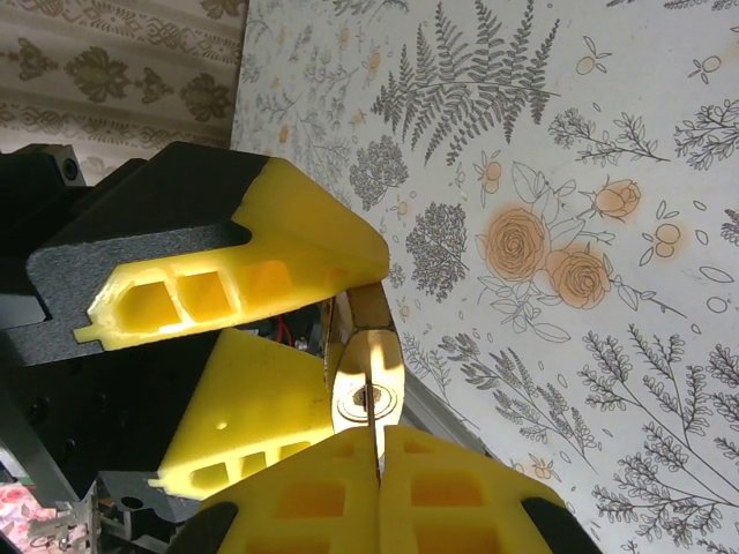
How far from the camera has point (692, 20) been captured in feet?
0.566

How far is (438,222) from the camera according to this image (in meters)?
0.289

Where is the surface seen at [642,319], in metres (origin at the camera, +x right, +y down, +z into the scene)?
(0.113, 0.018, 0.188)

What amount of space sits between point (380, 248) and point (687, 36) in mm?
162

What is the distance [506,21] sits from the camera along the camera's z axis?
0.243 meters

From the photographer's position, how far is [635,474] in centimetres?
19.1

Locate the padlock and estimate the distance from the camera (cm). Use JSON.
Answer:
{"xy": [370, 308], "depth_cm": 9.9}

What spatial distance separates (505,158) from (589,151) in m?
0.049

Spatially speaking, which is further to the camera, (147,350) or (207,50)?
(207,50)

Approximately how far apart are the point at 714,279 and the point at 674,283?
1.3 centimetres

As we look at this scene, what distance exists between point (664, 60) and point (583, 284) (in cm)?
9.8

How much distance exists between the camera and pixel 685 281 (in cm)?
17.5

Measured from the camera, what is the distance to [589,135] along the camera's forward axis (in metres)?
0.206

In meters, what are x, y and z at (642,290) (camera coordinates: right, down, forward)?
(0.113, 0.006, 0.188)

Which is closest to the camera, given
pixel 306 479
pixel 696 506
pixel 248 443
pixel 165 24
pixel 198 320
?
pixel 306 479

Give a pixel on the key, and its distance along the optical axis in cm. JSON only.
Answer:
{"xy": [367, 397], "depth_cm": 10.4}

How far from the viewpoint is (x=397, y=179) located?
1.059ft

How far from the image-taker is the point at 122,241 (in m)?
0.082
